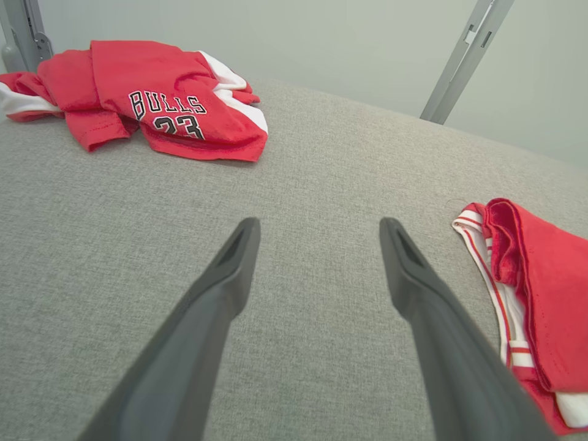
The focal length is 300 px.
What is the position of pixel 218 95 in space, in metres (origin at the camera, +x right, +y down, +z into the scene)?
(-0.076, -0.127, 0.300)

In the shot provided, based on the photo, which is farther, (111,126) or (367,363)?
(111,126)

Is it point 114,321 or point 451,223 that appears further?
point 451,223

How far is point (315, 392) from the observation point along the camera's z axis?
17.1 cm

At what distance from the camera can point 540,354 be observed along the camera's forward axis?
18.9 centimetres

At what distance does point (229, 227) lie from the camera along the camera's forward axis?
222mm

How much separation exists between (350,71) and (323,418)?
29.39 inches

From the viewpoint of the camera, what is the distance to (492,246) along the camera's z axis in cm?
23.8

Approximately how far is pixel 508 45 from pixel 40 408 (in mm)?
949

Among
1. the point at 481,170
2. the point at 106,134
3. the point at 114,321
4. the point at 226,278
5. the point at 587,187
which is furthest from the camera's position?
the point at 587,187

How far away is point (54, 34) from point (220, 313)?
0.987 m

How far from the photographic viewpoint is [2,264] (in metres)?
0.177

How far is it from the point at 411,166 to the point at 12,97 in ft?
1.290

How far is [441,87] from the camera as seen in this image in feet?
2.399

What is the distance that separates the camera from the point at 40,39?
71.3cm

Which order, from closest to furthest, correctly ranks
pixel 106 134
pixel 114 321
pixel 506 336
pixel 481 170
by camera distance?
pixel 114 321, pixel 506 336, pixel 106 134, pixel 481 170

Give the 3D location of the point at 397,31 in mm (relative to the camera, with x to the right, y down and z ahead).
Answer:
(239, -437, 655)

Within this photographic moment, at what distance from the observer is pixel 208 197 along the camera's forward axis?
0.779 feet

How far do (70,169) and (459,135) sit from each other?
0.498 m

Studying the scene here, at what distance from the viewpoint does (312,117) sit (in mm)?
370

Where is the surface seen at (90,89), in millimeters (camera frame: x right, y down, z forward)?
(-175, -113, 255)

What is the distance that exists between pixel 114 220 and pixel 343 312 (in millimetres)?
168

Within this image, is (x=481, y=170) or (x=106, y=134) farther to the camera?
(x=481, y=170)
